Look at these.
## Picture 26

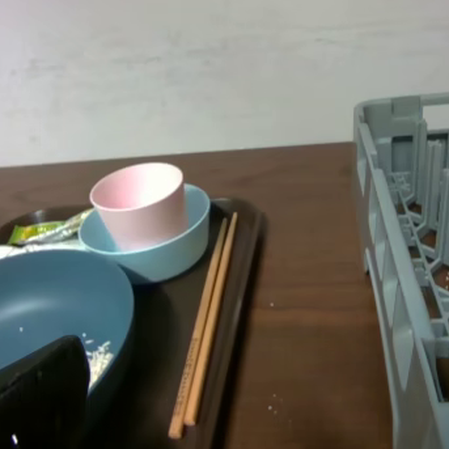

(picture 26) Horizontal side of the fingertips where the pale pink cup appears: left
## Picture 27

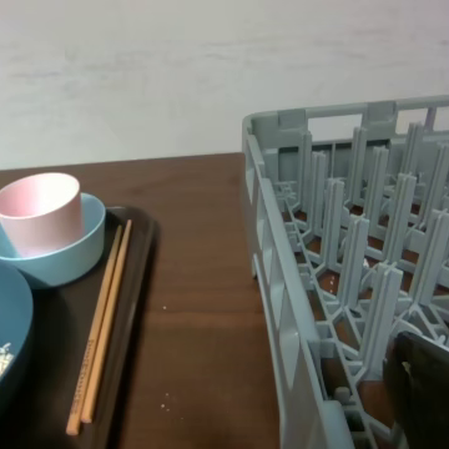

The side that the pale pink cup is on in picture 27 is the left.
